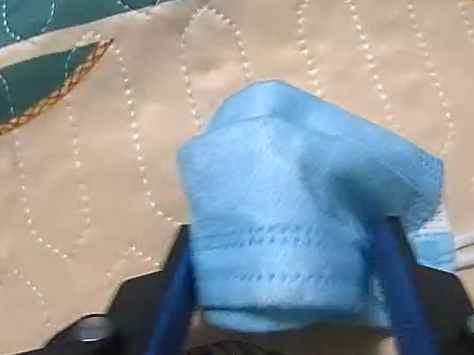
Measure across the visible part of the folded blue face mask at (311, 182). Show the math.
Real span ≈ 5.5 cm
Opposite edges: (300, 89), (329, 322)
Span in the image = sqrt((329 - 300)^2 + (322 - 89)^2) = 235 px
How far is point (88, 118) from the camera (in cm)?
13.3
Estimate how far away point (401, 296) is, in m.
0.089
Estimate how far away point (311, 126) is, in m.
0.113
